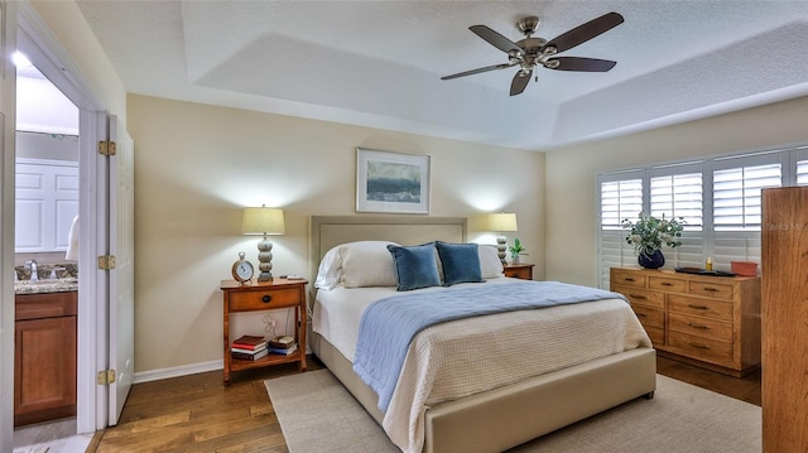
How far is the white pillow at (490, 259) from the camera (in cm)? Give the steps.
Endpoints: (488, 244), (493, 278)
Real span ≈ 36.9 cm
Span in the image = √((493 − 488)² + (278 − 244)²) = 34 px
Focal length ≈ 370 px
Distance = focal length × real span / span in the image = 370 × 36.9 / 34 = 401.6 cm
